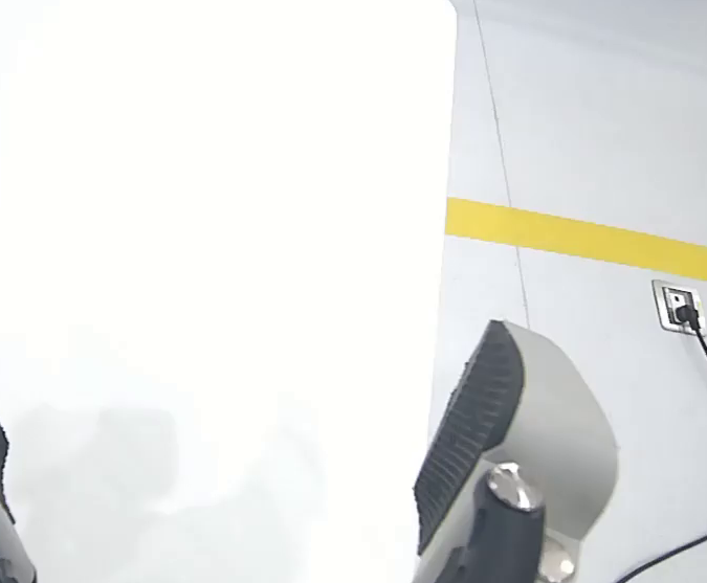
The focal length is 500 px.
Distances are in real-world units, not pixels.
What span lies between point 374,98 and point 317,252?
0.415ft

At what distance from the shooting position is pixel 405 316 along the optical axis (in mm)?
278

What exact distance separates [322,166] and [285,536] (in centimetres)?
20.0

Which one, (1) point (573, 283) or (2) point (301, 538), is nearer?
(2) point (301, 538)

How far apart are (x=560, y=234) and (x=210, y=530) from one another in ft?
3.75

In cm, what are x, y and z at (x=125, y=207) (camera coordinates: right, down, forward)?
(-12.1, -4.3, 24.9)

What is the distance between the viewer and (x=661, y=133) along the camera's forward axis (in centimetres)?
148.5

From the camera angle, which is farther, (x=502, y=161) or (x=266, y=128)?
(x=502, y=161)

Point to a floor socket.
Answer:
(679, 296)

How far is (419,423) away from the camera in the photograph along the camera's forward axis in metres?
0.26

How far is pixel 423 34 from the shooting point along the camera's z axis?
38.1 centimetres

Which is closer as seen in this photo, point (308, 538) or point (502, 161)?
point (308, 538)

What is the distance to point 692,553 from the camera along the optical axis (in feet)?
3.15

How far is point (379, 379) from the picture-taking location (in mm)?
258

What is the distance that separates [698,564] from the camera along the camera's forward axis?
37.69 inches

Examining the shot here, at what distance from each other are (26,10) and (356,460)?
33.5 cm

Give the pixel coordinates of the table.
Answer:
(169, 174)

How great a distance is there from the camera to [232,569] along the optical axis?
0.20 meters

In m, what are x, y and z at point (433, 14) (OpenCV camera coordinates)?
(0.058, -0.206, 0.393)
